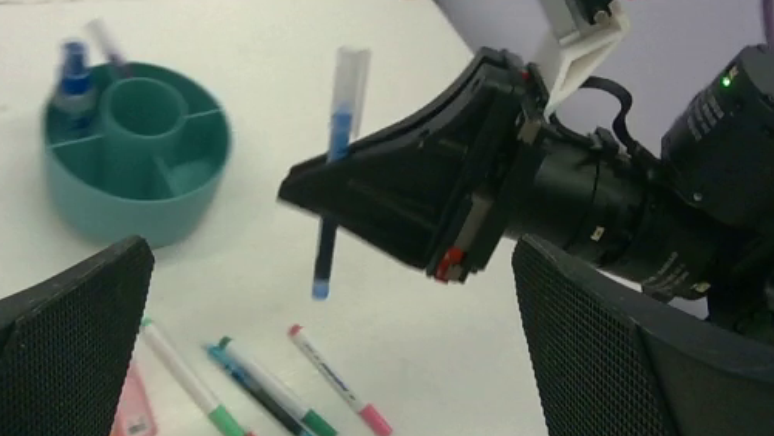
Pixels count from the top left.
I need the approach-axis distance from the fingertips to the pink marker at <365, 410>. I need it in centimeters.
11.6 cm from the fingertips.
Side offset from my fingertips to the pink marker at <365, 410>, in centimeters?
About 1.5 cm right.
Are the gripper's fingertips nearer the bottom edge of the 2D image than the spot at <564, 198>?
Yes.
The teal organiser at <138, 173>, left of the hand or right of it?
left
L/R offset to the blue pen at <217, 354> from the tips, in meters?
That's 0.107 m left.
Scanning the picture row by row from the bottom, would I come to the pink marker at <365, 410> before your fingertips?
Yes.
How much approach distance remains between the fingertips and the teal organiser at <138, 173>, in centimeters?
25.0 cm or so.
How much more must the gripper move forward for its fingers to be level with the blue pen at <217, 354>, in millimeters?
144 mm more.
